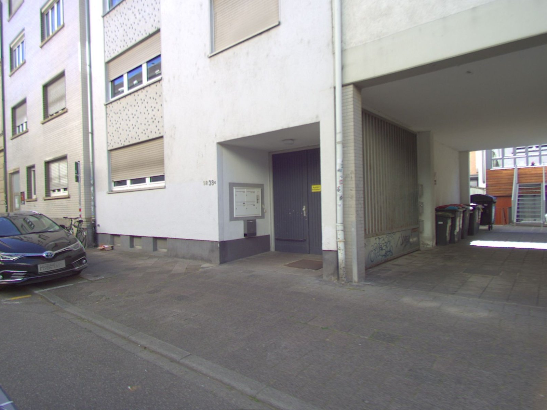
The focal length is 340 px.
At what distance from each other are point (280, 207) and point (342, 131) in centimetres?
371

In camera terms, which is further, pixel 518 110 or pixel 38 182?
pixel 38 182

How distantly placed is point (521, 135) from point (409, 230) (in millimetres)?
5953

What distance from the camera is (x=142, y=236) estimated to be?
963cm

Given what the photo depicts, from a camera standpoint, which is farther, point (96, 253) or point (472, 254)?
point (96, 253)

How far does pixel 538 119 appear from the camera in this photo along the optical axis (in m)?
8.96

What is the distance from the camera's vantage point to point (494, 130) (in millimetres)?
10103

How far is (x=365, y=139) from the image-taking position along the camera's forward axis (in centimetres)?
602

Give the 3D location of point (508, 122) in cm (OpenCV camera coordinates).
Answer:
(590, -203, 902)

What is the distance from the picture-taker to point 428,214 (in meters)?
9.70

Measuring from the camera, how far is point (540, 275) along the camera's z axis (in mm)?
5926

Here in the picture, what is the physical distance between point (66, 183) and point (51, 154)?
5.08 ft

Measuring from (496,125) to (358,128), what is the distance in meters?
5.78

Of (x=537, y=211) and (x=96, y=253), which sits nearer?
(x=96, y=253)

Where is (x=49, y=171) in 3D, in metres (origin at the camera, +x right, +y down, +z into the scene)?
(-9.41, -1.37, 13.67)

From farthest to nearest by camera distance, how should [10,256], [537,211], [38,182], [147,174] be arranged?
[537,211] → [38,182] → [147,174] → [10,256]

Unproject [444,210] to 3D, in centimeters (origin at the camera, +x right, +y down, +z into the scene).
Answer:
(503, 17, 1047)

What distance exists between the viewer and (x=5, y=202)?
1700 centimetres

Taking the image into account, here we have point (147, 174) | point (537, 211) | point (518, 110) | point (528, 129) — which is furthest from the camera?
point (537, 211)

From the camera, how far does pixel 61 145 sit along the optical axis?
12.4 m

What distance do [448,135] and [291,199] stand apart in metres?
5.48

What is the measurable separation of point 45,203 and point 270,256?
418 inches

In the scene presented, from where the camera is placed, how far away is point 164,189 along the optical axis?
8.80m
